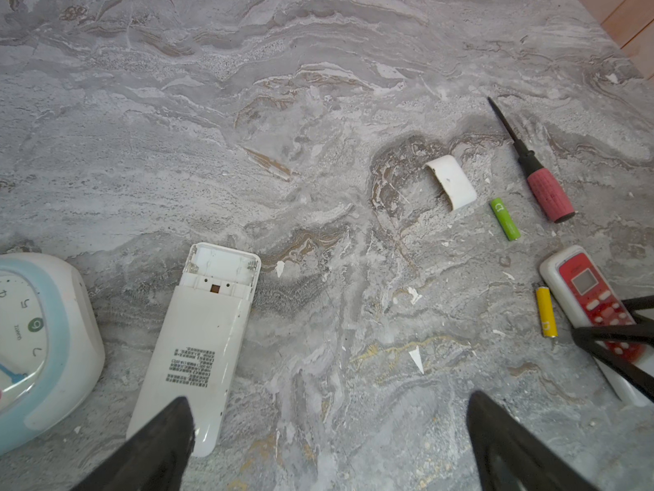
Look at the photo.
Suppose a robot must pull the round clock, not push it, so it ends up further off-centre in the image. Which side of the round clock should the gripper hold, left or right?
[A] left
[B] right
A

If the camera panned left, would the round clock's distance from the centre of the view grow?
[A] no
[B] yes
A

